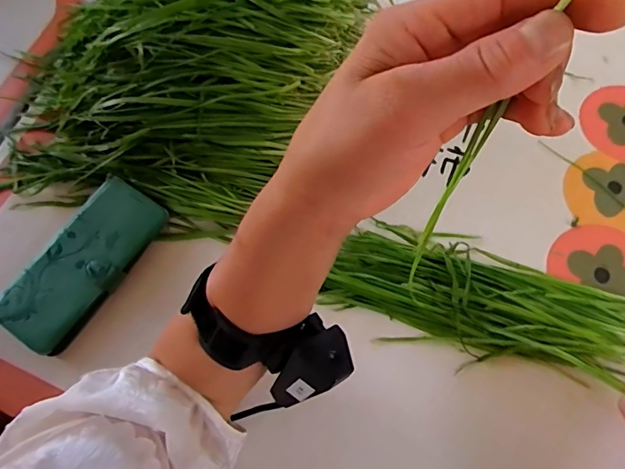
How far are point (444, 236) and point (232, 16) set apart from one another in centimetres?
28.0

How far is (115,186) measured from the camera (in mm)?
447

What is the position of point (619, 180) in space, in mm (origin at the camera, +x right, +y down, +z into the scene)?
(300, -53, 454)

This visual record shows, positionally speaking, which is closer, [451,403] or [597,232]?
[451,403]

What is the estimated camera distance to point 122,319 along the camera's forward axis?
0.452m

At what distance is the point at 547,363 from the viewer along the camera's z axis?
0.385 meters

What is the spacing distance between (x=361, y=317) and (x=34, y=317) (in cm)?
28.1

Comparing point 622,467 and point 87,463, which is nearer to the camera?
point 87,463

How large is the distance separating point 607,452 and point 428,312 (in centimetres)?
16.7

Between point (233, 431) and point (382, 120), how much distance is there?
10.52 inches

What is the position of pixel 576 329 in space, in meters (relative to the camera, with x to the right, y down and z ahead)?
(0.216, 0.078, 0.380)

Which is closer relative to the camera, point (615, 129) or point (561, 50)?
point (561, 50)

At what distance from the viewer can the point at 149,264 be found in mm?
446

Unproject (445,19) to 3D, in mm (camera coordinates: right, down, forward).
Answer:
(47, -75, 163)

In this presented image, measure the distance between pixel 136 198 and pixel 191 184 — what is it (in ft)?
0.174

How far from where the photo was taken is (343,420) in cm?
37.5

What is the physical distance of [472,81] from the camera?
154mm

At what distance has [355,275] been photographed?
0.414 metres

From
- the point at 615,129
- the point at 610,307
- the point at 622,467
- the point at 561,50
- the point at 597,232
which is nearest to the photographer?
the point at 561,50

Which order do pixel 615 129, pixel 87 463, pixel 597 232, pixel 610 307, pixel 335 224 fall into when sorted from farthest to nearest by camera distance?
pixel 615 129
pixel 597 232
pixel 610 307
pixel 87 463
pixel 335 224

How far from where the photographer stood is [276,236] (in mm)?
214

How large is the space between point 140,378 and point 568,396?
32.4 centimetres

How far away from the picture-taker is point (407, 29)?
16.6cm
